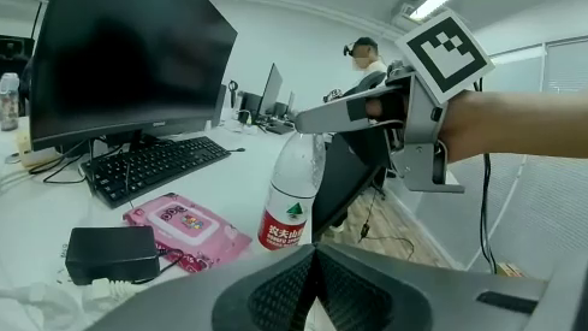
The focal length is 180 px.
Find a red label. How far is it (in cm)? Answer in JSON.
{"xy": [277, 235], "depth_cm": 22.6}
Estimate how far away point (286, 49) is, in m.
3.06
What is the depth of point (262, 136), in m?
1.14
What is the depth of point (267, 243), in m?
0.23
